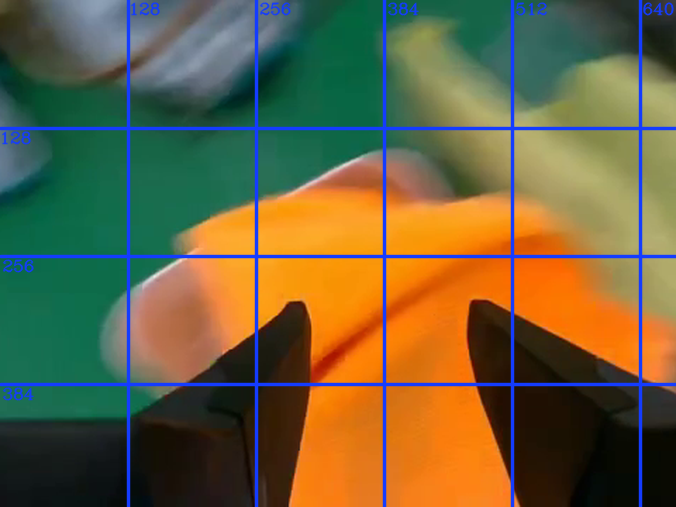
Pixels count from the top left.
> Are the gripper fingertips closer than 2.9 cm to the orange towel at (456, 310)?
no
